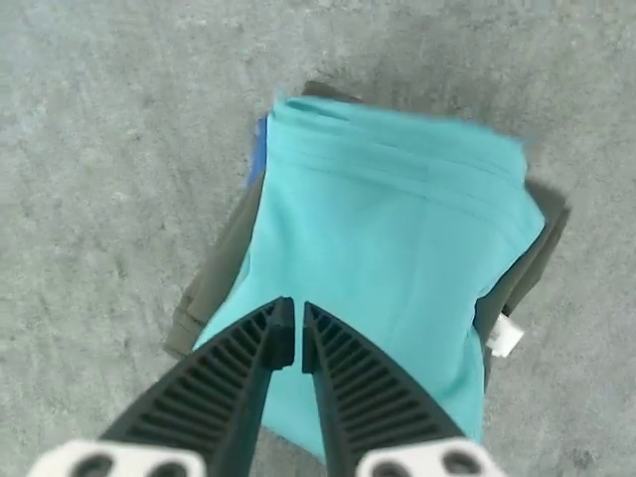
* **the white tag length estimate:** 18 mm
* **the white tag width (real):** 12 mm
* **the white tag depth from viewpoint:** 201 mm
